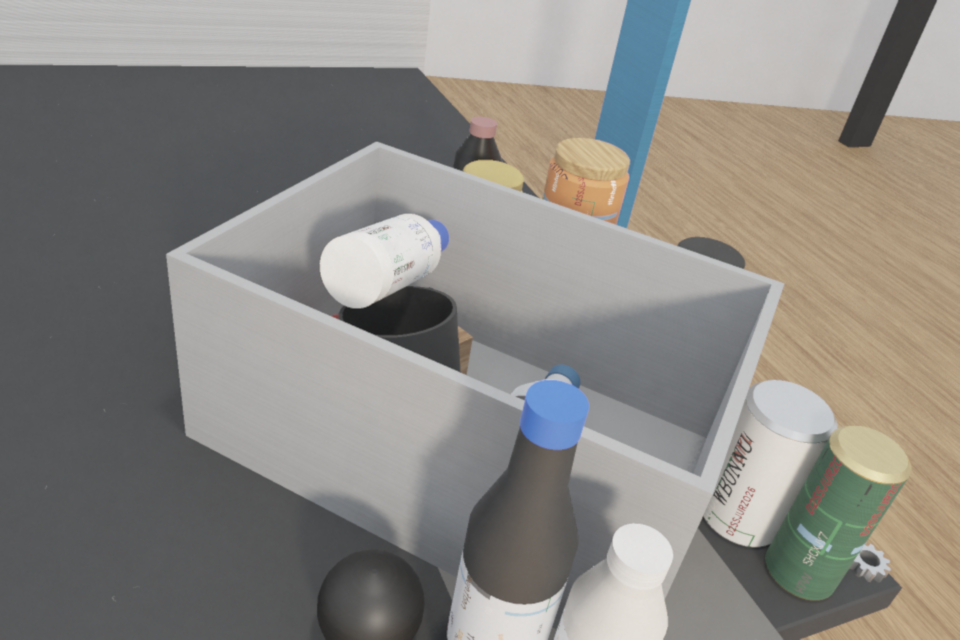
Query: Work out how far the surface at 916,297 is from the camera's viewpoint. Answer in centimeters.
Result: 241.7
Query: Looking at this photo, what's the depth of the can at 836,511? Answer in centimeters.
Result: 52.5
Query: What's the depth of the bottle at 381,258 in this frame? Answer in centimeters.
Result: 57.1
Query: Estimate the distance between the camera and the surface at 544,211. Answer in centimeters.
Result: 67.0
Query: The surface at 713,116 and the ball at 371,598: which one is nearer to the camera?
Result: ball at 371,598
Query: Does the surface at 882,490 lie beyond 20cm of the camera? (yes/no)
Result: Yes
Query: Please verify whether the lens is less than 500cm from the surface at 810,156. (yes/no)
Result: Yes
